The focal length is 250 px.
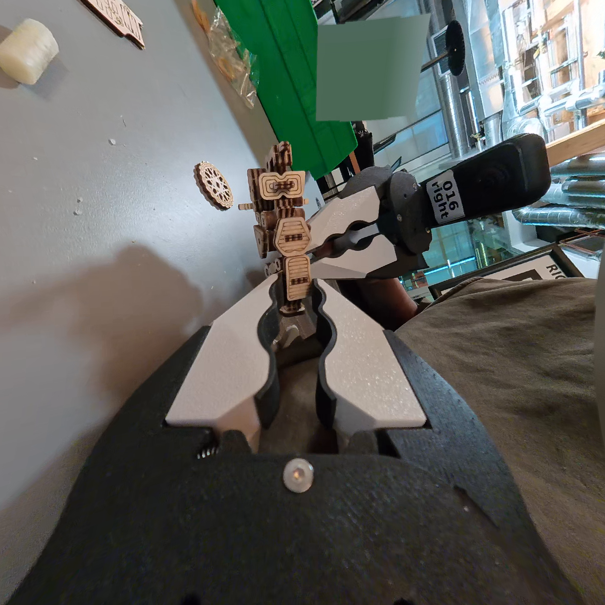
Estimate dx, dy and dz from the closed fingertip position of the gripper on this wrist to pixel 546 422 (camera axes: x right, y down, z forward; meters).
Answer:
(0.153, 0.090, 0.007)

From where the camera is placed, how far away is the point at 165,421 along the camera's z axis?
0.064m

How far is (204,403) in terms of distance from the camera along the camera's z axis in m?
0.068

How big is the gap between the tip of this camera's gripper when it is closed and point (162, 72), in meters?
0.166

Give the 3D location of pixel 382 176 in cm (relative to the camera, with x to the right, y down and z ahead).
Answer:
(6.5, -10.2, 20.6)

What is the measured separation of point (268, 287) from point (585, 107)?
3.854 metres

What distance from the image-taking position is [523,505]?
0.051 meters

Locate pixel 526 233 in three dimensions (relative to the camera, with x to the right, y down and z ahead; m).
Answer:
(3.144, -0.967, 3.565)

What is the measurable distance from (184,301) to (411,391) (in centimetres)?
10.8

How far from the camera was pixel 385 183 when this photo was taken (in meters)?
0.209

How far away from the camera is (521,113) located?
3174 mm

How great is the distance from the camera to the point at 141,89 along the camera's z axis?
0.145 metres

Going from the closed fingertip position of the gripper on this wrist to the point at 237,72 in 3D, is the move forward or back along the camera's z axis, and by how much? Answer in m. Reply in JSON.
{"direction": "forward", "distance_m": 0.120}

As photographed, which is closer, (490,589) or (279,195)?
(490,589)

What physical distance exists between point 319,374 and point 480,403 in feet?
0.568

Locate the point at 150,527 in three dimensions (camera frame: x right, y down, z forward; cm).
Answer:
(-2.6, 3.8, 4.3)

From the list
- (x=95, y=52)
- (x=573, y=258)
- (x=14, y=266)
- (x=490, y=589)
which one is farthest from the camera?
(x=573, y=258)

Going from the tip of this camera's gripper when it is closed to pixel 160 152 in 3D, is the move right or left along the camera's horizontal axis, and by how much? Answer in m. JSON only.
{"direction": "left", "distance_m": 0.080}

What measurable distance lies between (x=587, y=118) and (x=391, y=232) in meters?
3.966

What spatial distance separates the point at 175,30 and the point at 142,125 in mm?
136

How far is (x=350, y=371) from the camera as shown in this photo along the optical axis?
0.253 feet

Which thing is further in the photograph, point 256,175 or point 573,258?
point 573,258

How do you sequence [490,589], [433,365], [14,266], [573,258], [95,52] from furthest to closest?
1. [573,258]
2. [433,365]
3. [95,52]
4. [14,266]
5. [490,589]

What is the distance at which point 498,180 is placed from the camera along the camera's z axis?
173mm

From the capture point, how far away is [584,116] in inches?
97.87
